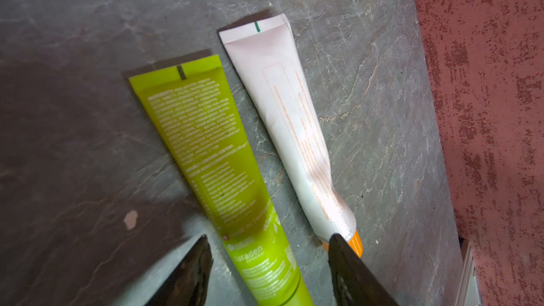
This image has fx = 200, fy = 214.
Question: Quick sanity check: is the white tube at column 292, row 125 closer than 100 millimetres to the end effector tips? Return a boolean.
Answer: true

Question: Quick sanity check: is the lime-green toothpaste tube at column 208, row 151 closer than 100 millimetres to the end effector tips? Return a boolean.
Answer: true

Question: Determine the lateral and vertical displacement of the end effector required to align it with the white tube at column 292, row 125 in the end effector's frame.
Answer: 14 millimetres to the right, then 32 millimetres up

